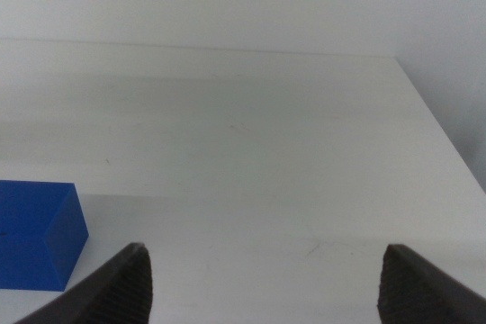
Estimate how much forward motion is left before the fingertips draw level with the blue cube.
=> about 10.9 cm
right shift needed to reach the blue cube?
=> no
